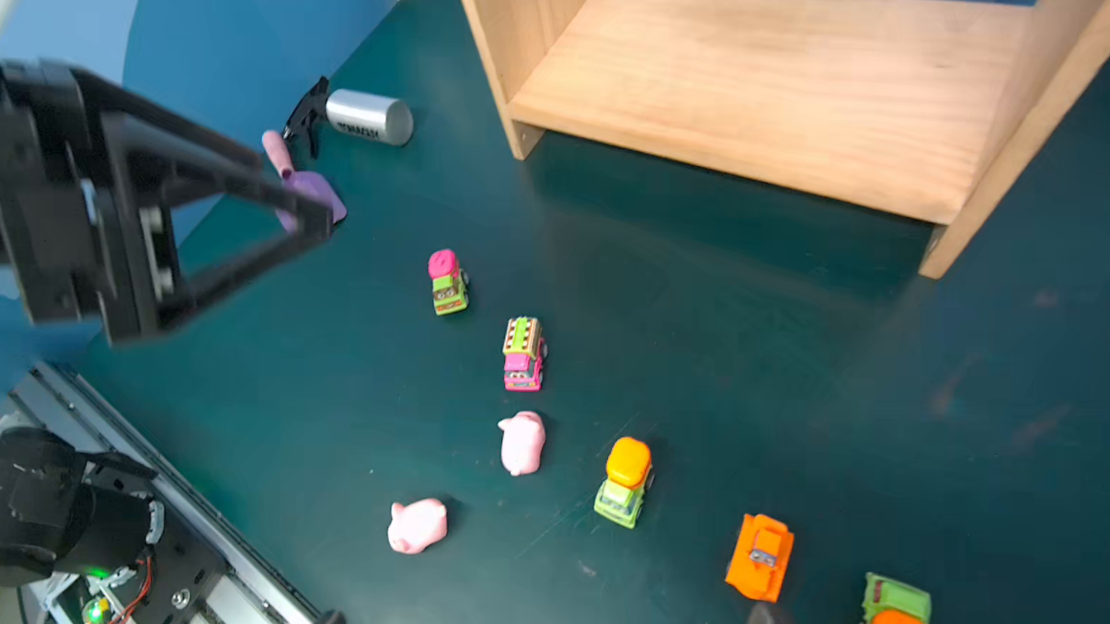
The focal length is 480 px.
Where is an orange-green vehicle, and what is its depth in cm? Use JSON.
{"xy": [620, 495], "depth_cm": 31.6}
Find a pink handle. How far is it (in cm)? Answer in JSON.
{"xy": [277, 148], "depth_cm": 60.7}
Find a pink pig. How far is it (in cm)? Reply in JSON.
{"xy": [525, 433], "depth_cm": 35.4}
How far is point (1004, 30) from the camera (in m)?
0.358
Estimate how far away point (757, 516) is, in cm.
29.8
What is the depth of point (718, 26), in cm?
44.0
